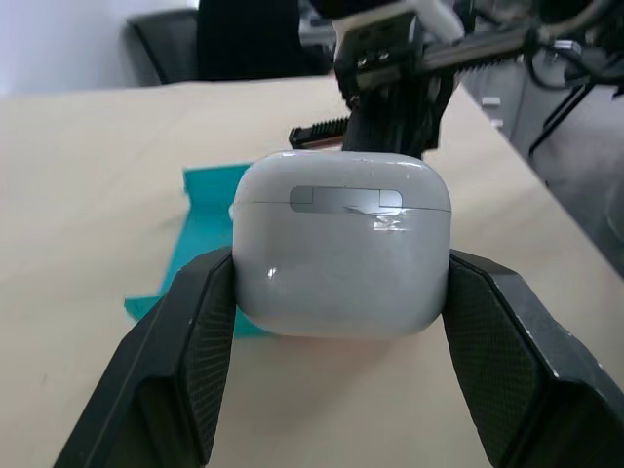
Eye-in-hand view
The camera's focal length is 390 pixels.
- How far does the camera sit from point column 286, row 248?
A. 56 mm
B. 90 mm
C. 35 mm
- B. 90 mm
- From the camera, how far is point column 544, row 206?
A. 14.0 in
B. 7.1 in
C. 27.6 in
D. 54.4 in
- A. 14.0 in
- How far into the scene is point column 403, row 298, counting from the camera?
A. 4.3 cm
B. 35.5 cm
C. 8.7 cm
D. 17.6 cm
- C. 8.7 cm
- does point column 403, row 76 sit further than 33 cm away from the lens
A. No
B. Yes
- A. No
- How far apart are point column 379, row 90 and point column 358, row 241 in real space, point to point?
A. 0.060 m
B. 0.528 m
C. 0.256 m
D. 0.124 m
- D. 0.124 m
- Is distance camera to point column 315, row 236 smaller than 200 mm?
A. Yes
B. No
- A. Yes
